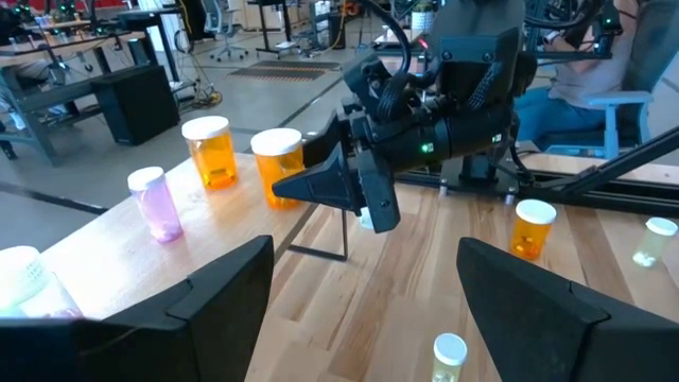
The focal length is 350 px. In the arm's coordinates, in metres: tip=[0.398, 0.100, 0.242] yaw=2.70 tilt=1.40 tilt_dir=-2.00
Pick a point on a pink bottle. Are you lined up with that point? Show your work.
Pink bottle: pixel (146, 184)
Where the gripper would land, going straight down: below the image
Gap right in the image ≈ -0.168 m
Gap up in the image ≈ 0.151 m
Image right, in the arm's axes = (cos(yaw), sin(yaw)) = (cos(2.70), sin(2.70)) = (-0.904, 0.427)
Image up, in the arm's axes = (-sin(yaw), cos(yaw)) = (-0.427, -0.904)
Move = gap right * image right + gap up * image up = -0.168 * (-0.904, 0.427) + 0.151 * (-0.427, -0.904) = (0.087, -0.208) m
Target = tip + move = (0.398, 0.100) + (0.087, -0.208) = (0.485, -0.108) m
Length of the move = sqrt(0.087^2 + (-0.208)^2) = 0.225 m
Lined up (within 0.02 m)? 0.225 >= 0.02, so no
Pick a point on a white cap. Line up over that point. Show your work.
White cap: pixel (536, 211)
Where the gripper would land, going straight down: below the image
Gap right in the image ≈ 0.225 m
Gap up in the image ≈ 0.280 m
Image right, in the arm's axes = (cos(yaw), sin(yaw)) = (cos(2.70), sin(2.70)) = (-0.904, 0.427)
Image up, in the arm's axes = (-sin(yaw), cos(yaw)) = (-0.427, -0.904)
Move = gap right * image right + gap up * image up = 0.225 * (-0.904, 0.427) + 0.280 * (-0.427, -0.904) = (-0.323, -0.157) m
Target = tip + move = (0.398, 0.100) + (-0.323, -0.157) = (0.075, -0.057) m
Length of the move = sqrt((-0.323)^2 + (-0.157)^2) = 0.359 m
Lined up to begin with (within 0.02 m)? 0.359 >= 0.02, so no
